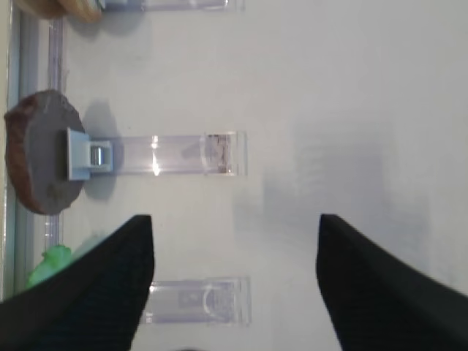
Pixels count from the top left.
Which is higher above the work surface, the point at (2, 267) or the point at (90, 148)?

The point at (90, 148)

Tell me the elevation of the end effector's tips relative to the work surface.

0.193 m

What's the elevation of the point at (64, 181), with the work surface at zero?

0.045 m

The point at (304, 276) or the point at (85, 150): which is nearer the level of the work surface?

The point at (304, 276)

